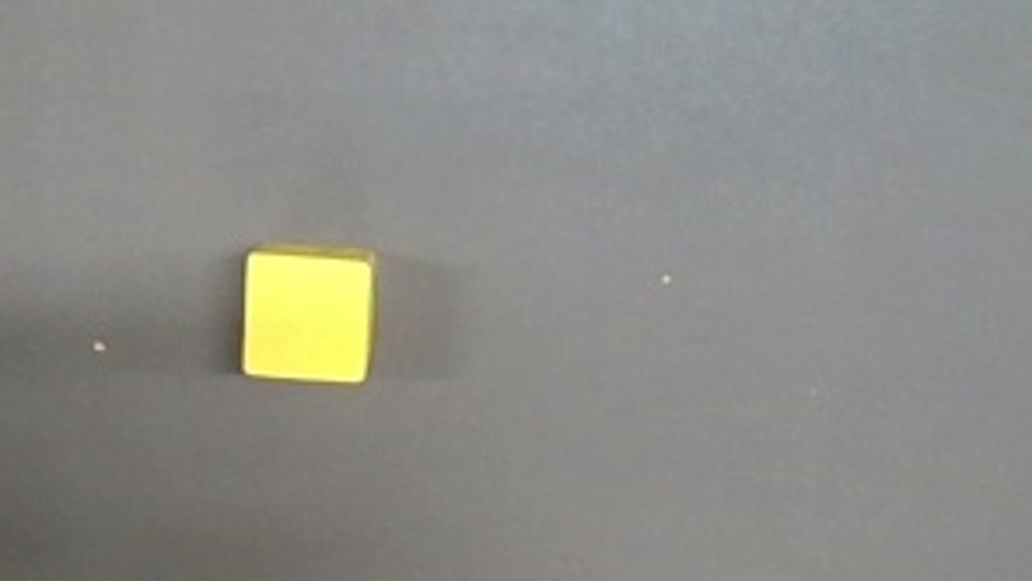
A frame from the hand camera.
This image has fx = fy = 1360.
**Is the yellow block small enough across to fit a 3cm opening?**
No

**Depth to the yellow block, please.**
Approx. 53.9cm

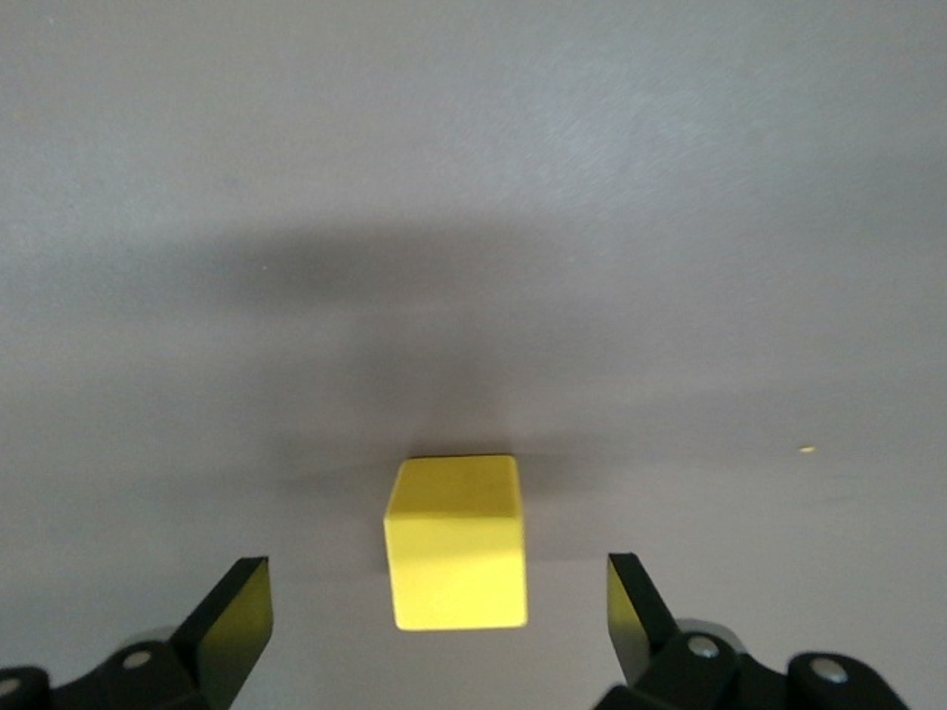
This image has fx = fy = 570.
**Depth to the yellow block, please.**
Approx. 21.1cm

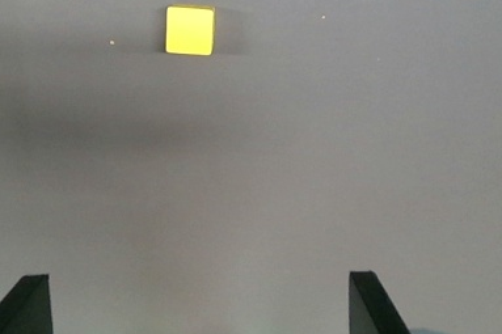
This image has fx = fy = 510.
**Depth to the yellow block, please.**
Approx. 53.9cm

